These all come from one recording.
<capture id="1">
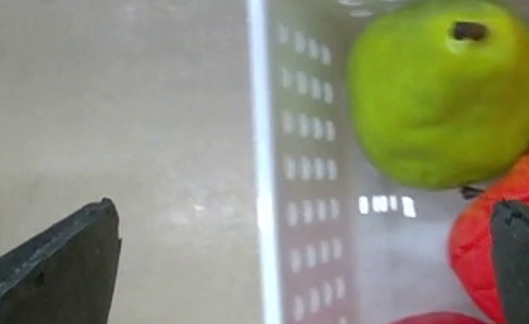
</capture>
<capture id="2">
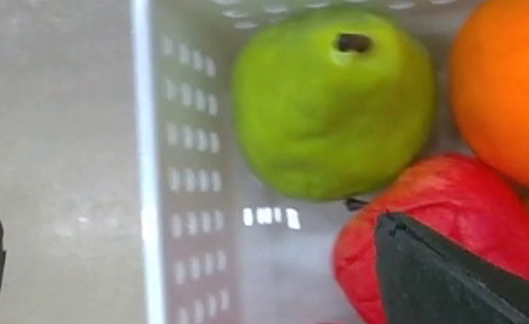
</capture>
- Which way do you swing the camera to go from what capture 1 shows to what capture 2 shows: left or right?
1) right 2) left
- 1)
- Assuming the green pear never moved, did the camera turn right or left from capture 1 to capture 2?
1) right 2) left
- 1)
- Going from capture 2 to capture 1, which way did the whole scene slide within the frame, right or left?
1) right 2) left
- 1)
